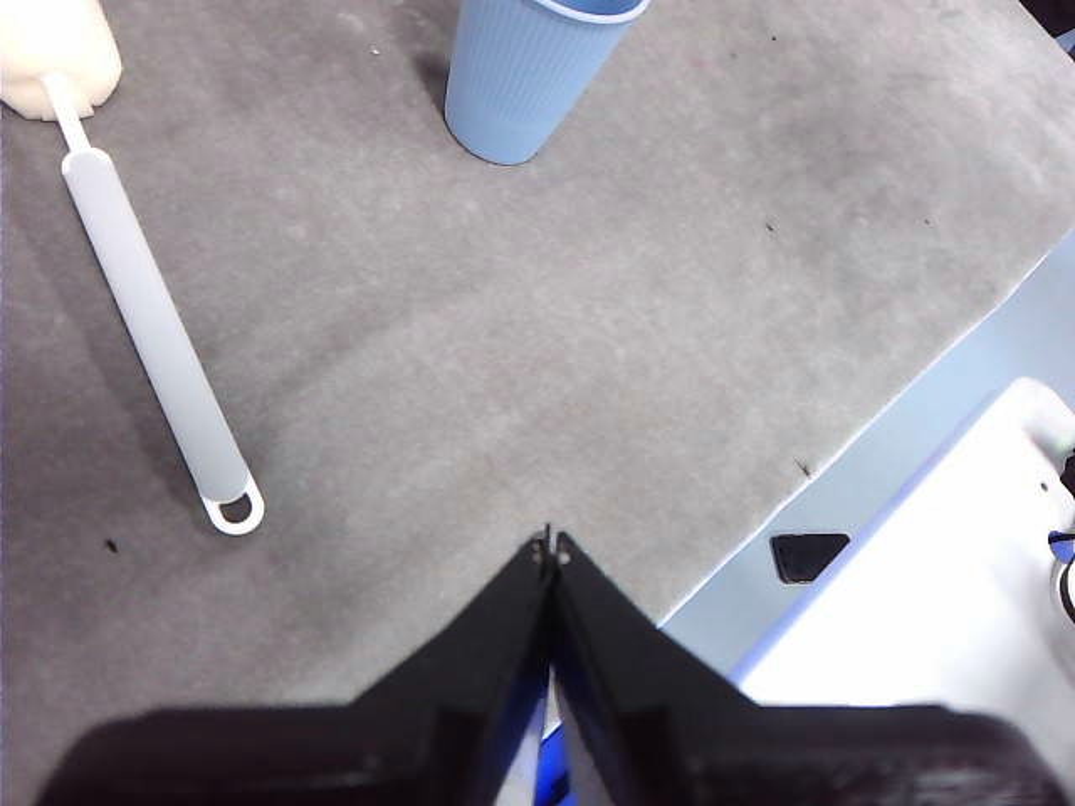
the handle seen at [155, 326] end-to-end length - 16.5 cm.
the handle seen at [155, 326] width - 1.8 cm.
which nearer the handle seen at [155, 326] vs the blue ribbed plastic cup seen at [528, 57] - The handle.
